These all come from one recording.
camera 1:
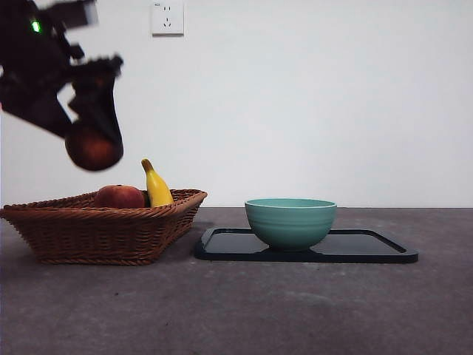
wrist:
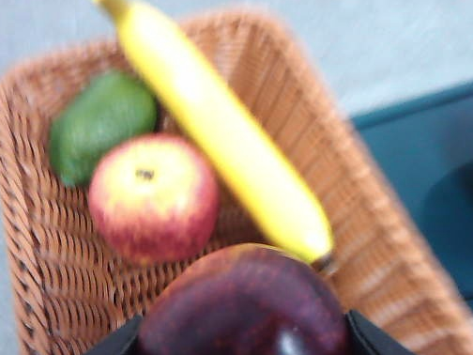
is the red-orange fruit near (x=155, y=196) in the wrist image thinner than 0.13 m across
yes
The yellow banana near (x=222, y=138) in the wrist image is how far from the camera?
around 0.254 m
